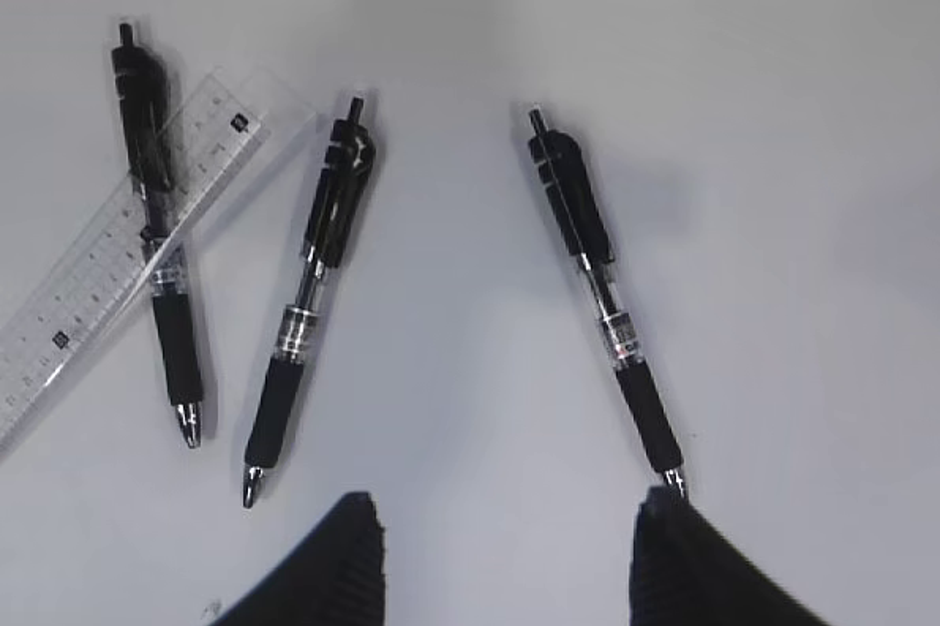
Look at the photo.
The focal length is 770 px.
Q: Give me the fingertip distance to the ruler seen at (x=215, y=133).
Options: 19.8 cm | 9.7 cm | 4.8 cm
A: 19.8 cm
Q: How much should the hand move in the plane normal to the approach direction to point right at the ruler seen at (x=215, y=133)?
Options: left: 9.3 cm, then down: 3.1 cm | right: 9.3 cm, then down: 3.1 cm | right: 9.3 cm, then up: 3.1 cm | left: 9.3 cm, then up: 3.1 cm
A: left: 9.3 cm, then up: 3.1 cm
